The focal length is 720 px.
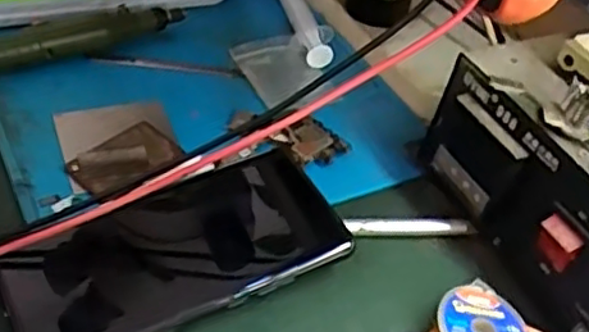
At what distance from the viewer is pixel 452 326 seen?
1.120 feet

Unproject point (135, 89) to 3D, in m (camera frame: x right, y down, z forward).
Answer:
(-0.101, -0.049, 0.446)

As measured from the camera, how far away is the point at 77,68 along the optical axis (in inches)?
17.69

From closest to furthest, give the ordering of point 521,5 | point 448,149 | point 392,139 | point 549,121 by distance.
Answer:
point 521,5, point 549,121, point 448,149, point 392,139

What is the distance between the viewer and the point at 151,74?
1.508ft

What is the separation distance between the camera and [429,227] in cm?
39.6

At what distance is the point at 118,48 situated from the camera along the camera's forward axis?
0.465 metres

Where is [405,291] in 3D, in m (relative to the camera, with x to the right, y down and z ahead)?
(0.054, 0.062, 0.367)

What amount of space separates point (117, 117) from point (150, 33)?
82mm

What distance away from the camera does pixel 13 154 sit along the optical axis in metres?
0.389

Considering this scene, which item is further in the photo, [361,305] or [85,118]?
[85,118]

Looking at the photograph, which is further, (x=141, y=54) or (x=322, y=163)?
(x=141, y=54)

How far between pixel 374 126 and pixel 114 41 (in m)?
0.177

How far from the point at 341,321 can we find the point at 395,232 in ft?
0.216

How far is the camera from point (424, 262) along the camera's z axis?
38.6cm

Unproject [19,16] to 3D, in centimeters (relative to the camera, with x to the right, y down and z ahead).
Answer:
(-18.4, -10.1, 46.0)

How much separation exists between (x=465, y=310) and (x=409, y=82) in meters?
0.166

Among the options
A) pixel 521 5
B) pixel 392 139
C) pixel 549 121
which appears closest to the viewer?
pixel 521 5

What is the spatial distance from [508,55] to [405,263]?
0.385ft

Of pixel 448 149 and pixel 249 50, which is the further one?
pixel 249 50

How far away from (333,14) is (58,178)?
23.3 centimetres

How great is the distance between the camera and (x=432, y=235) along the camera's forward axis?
39.7 cm

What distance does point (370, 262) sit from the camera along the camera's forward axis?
379 millimetres
